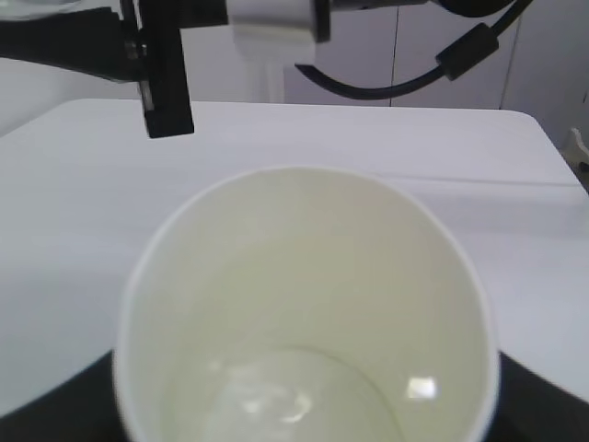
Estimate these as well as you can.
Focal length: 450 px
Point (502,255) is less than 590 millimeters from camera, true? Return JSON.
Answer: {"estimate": true}
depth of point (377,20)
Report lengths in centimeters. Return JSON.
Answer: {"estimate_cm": 124.9}
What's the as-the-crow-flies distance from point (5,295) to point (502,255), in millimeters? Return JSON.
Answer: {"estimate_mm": 307}
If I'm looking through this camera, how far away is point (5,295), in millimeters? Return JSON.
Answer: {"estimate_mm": 276}
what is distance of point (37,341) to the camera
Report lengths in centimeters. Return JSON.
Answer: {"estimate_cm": 24.3}
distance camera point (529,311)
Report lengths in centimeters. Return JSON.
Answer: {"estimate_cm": 24.7}
